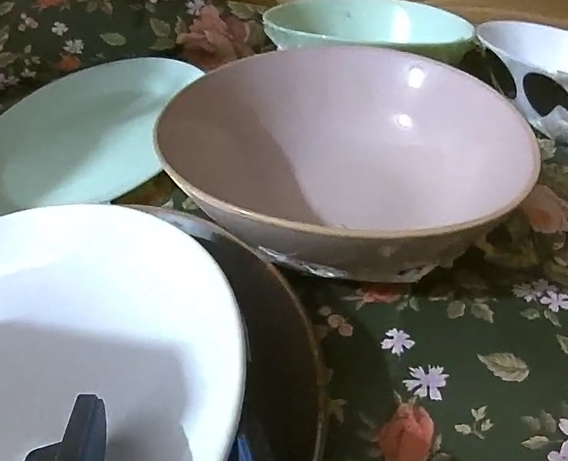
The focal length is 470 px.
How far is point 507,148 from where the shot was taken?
0.184 metres

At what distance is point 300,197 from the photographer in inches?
8.92

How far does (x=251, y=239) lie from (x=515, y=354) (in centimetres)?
10.6

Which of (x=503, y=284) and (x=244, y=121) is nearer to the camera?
(x=503, y=284)

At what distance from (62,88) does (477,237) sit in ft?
1.068

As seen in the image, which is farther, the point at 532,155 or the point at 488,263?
the point at 488,263

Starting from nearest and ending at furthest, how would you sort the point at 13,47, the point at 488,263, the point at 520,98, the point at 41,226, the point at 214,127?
the point at 41,226
the point at 488,263
the point at 214,127
the point at 520,98
the point at 13,47

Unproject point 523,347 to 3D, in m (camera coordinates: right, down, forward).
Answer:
(0.093, 0.039, 0.160)

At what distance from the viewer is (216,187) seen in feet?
0.632

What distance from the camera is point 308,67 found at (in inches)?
9.70

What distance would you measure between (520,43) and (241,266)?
0.962 feet

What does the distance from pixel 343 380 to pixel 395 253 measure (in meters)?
0.049

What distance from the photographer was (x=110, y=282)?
0.155m

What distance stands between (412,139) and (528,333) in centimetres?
11.1

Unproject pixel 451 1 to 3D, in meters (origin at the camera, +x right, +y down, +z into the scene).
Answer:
(0.153, -0.194, 0.355)

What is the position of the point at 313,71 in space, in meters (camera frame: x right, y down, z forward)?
(0.019, -0.085, 0.247)

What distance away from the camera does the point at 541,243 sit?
207 millimetres

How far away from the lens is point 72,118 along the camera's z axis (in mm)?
326

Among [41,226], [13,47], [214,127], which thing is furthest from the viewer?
[13,47]

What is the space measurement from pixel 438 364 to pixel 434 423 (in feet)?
0.075

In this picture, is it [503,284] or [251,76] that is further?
[251,76]

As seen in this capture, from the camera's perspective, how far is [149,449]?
0.108 m

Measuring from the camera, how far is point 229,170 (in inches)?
8.35
